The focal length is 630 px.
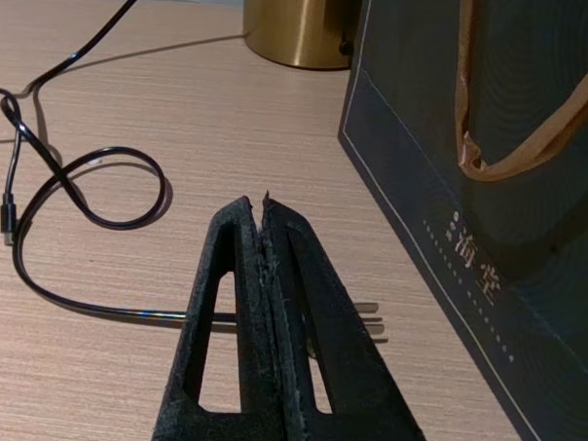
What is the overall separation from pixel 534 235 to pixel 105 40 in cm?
39.7

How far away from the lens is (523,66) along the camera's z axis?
24.4 cm

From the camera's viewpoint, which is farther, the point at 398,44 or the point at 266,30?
the point at 266,30

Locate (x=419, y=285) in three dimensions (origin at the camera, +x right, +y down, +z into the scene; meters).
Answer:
(0.065, 0.035, 0.349)

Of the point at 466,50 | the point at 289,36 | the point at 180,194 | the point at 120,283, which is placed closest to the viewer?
the point at 466,50

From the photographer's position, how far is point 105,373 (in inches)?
10.97

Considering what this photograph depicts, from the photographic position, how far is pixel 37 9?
55.7 centimetres

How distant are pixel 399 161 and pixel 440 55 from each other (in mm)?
71

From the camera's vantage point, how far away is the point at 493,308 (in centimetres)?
29.2

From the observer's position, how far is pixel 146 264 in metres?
0.333

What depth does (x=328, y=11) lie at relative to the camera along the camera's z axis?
478 millimetres

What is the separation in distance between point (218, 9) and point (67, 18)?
137 millimetres

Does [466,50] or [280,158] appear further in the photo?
[280,158]

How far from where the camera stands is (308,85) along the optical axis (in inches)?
19.33

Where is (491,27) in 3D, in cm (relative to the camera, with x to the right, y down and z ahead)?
(7.4, -7.4, 25.8)

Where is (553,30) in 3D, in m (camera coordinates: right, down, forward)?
(0.086, -0.064, 0.227)

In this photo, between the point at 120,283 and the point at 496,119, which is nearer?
the point at 496,119

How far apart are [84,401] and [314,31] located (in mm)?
333

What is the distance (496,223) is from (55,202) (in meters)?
0.241

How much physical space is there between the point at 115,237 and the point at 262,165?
0.112m

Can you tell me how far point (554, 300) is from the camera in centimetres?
25.2

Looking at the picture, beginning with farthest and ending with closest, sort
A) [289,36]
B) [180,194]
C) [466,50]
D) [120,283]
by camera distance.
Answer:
[289,36] > [180,194] > [120,283] > [466,50]

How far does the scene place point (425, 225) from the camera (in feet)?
1.117
